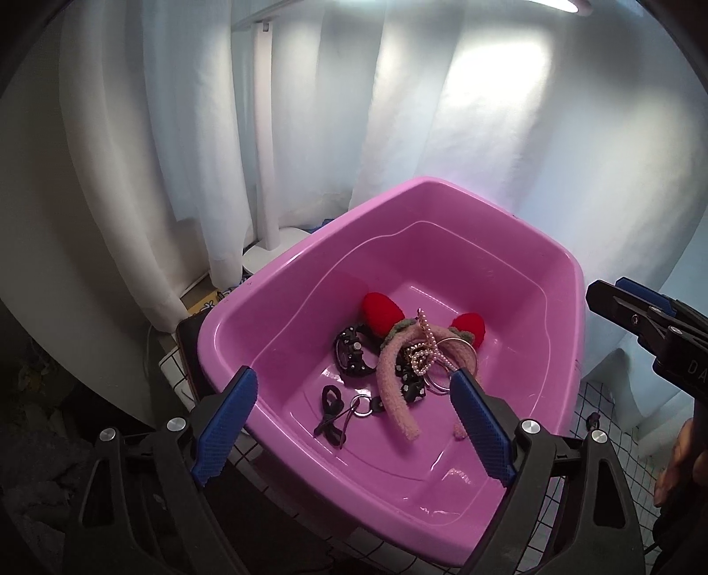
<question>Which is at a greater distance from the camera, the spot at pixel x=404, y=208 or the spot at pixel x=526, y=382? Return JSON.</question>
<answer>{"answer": "spot at pixel x=404, y=208"}</answer>
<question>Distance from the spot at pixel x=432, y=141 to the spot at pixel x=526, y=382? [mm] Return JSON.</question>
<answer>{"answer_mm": 316}</answer>
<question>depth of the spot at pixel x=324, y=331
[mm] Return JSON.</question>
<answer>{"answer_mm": 310}</answer>
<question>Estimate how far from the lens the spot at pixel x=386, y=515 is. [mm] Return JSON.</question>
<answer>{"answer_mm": 101}</answer>
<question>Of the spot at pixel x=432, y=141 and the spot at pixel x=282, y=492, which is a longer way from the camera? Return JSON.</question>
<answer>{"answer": "spot at pixel x=432, y=141"}</answer>
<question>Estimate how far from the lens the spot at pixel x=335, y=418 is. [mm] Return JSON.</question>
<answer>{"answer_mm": 294}</answer>
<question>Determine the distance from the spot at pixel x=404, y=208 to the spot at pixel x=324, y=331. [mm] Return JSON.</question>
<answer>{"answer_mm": 179}</answer>
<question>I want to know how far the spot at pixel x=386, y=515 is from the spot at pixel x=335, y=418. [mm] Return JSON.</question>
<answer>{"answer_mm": 200}</answer>
